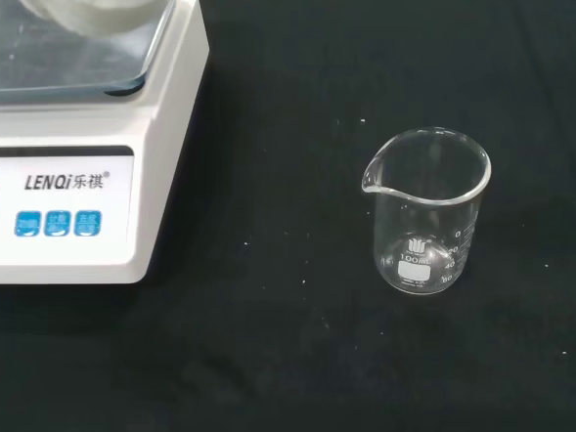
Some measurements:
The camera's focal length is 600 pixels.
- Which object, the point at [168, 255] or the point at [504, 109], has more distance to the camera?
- The point at [504, 109]
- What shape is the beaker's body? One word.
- Cylindrical
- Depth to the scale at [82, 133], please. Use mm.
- 334 millimetres
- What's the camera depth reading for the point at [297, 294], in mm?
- 326 millimetres
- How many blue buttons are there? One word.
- Three
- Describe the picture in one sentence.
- An empty clear glass beaker stands on a black surface to the right of a white digital scale with blue buttons.
